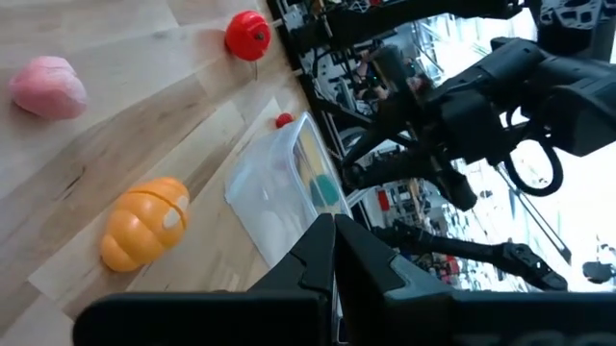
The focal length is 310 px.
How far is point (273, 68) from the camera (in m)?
0.553
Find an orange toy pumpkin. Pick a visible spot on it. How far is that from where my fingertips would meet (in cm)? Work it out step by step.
Where the fingertips would meet: pixel (338, 230), depth ≈ 11.0 cm
Orange toy pumpkin: pixel (148, 217), depth ≈ 18.5 cm
Ahead = object depth - fingertip depth = 18.5 - 11.0 = 7.5 cm
Right of the fingertips ≈ -10.6 cm
Down from the fingertips ≈ 0.6 cm
Distance = √(ahead² + right² + down²) = √(7.5² + (-10.6)² + 0.6²) = 13.0 cm
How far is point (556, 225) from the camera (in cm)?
313.0
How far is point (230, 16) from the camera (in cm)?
43.9
